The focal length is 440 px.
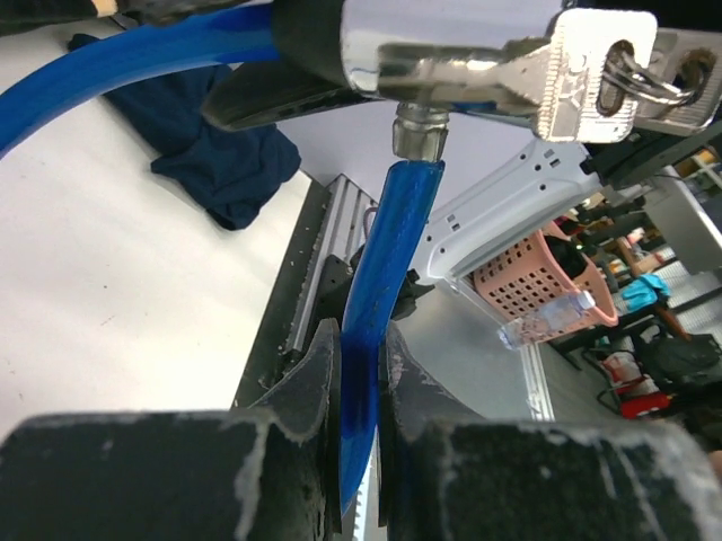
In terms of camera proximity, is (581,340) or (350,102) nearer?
(350,102)

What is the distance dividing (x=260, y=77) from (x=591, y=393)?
13.086ft

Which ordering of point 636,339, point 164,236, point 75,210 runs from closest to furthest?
point 75,210 → point 164,236 → point 636,339

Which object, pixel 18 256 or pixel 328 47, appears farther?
pixel 18 256

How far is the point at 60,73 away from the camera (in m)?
0.11

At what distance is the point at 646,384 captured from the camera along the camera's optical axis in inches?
147.10

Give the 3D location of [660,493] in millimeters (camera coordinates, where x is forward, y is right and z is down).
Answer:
(30, 20, 16)

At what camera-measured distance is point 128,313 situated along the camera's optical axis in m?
0.39

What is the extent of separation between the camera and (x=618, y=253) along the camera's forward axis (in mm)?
3475

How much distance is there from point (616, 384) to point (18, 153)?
4.40 metres

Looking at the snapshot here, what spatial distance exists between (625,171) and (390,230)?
13.51 inches

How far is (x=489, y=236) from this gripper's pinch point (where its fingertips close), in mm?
308

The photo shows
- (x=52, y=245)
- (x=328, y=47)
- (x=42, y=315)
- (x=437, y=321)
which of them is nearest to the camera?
(x=328, y=47)

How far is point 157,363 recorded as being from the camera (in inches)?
15.04

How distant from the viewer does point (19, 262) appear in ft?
1.14

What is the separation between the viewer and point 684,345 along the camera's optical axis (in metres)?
3.47

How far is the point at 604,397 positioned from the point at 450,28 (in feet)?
13.97

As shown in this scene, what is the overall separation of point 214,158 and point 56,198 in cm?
16.3

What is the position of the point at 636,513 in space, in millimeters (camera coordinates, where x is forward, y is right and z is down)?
(29, 18, 17)

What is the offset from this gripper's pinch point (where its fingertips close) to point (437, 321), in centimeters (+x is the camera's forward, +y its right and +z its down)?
(59.7, 11.9, 6.9)

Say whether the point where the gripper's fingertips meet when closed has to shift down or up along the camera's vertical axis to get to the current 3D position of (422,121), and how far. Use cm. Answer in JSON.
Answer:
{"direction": "up", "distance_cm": 5.1}

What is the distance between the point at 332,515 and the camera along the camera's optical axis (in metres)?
0.08

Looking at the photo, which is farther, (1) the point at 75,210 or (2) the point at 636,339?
(2) the point at 636,339

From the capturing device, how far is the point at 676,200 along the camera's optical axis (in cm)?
90.6

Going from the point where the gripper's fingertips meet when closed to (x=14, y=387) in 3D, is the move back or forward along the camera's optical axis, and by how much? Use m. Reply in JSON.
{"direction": "forward", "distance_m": 0.154}

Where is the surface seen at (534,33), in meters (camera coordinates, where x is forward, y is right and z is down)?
(0.078, 0.030, -0.042)

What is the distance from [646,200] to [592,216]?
31.6 centimetres
